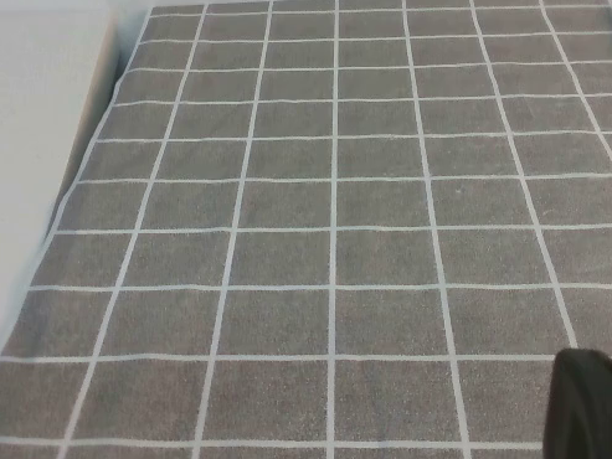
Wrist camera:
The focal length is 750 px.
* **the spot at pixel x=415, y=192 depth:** 394 millimetres
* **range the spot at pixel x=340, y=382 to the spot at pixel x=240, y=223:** 112 millimetres
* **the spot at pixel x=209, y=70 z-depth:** 506 millimetres
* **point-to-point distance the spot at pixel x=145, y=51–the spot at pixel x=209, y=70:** 56 millimetres
